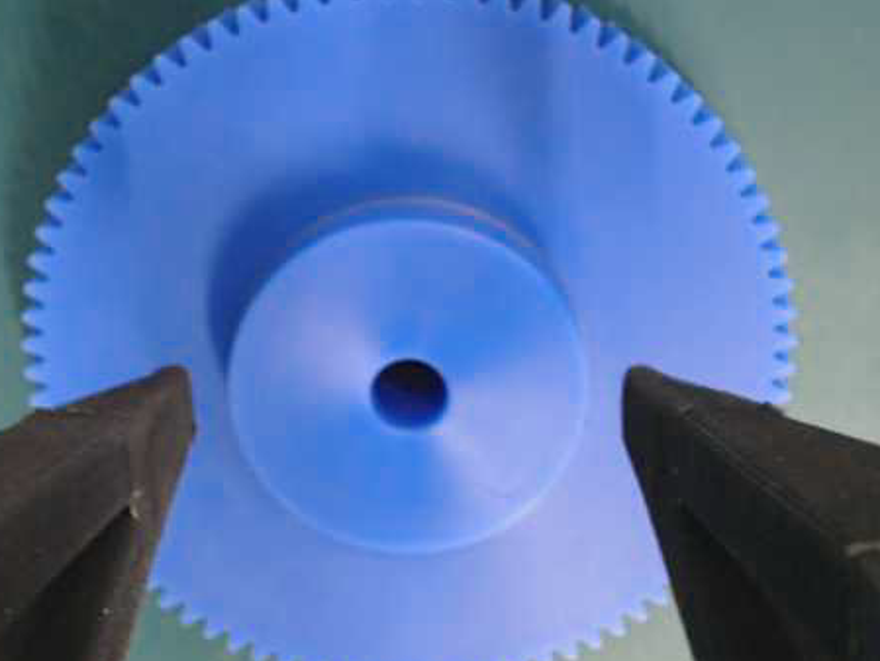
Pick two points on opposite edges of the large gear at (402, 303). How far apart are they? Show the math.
Actual size: about 13.1 cm
Edges: (221, 17), (614, 636)
Size in pixels = sqrt((614 - 221)^2 + (636 - 17)^2) = 733 px
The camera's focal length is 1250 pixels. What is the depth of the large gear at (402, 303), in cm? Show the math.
Depth = focal length * actual size / size in pixels = 1250 * 13.1 / 733 = 22.3 cm
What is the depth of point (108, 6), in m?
0.209
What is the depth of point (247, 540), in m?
0.225
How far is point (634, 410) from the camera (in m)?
0.161
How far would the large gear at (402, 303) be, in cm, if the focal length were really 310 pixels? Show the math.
Depth = focal length * actual size / size in pixels = 310 * 13.1 / 733 = 5.5 cm
